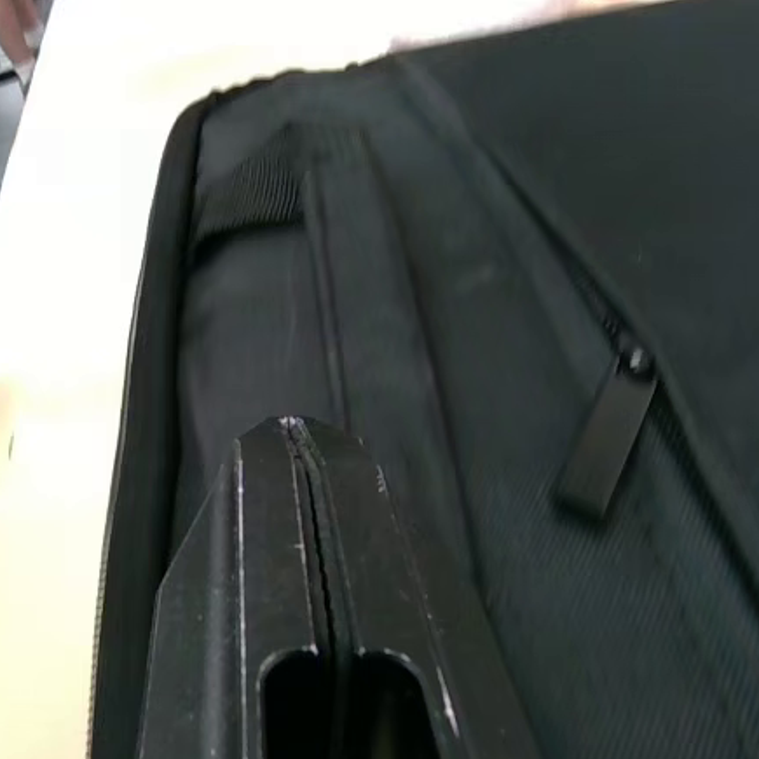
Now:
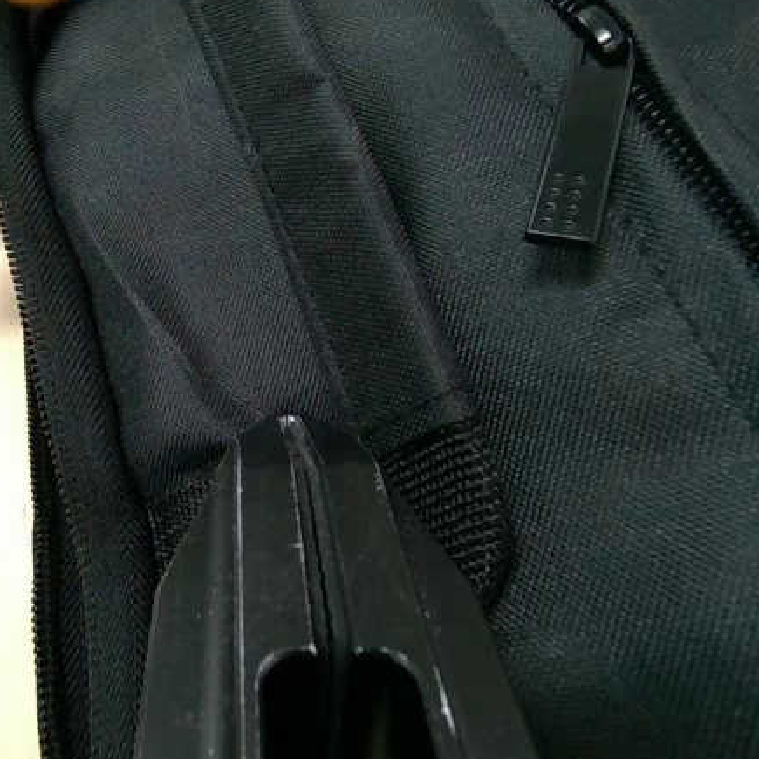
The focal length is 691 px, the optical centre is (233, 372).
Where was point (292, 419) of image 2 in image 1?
on the gripper
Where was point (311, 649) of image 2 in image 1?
on the gripper
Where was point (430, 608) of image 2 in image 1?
on the gripper
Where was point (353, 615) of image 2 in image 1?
on the gripper
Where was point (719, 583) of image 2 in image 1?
out of view
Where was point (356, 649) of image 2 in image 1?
on the gripper
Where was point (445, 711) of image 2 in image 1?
on the gripper
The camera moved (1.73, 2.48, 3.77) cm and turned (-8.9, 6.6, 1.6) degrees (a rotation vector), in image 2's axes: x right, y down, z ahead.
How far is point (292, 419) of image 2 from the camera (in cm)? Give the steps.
Same point in image 1: it moves with the camera, so can't triangulate
Depth ≈ 8.7 cm
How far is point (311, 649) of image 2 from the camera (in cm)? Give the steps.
Same point in image 1: it moves with the camera, so can't triangulate
Depth ≈ 5.8 cm
